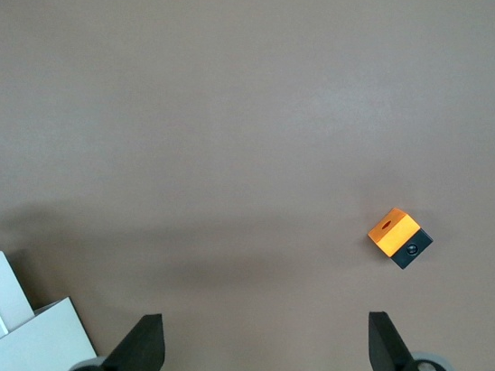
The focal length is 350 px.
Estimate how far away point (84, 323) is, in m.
0.680
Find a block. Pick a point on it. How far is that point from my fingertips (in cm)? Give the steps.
Where the fingertips would meet: at (266, 319), depth ≈ 16.4 cm
Block: at (396, 235), depth ≈ 57.4 cm
Ahead = object depth - fingertip depth = 57.4 - 16.4 = 41.0 cm
Right of the fingertips ≈ 18.8 cm
Down from the fingertips ≈ 1.1 cm
Distance = √(ahead² + right² + down²) = √(41.0² + 18.8² + 1.1²) = 45.1 cm
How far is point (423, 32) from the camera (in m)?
0.608
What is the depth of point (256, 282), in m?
0.666
